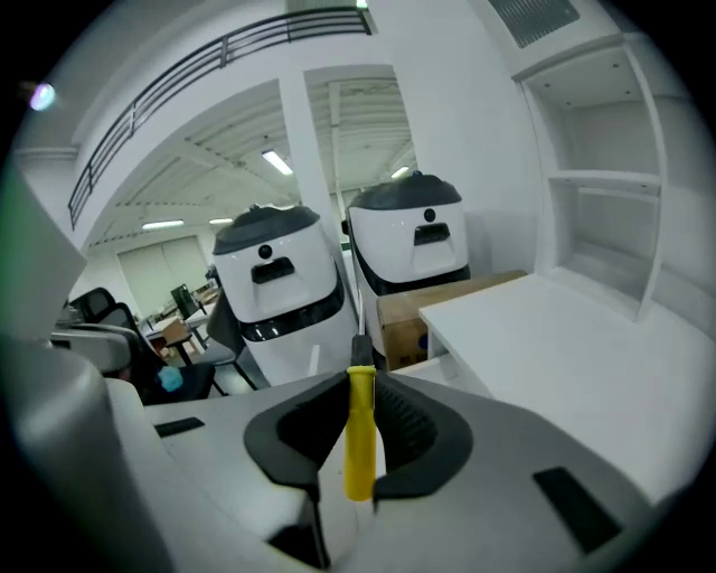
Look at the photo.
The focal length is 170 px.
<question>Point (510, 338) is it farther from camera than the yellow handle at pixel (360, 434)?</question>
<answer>yes</answer>
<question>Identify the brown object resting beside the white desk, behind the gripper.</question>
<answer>It is a cardboard box.</answer>
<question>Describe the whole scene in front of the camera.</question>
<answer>A dark gripper holds a yellow-handled object in a bright, white-walled room. Two white machines with dark tops stand ahead, with a white desk and shelves to the right. On the left, office chairs and tables sit further back, below a dark railing higher up.</answer>
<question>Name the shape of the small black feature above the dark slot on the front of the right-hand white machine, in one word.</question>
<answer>Round</answer>
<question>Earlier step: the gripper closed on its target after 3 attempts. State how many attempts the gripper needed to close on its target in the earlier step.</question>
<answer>3 attempts</answer>
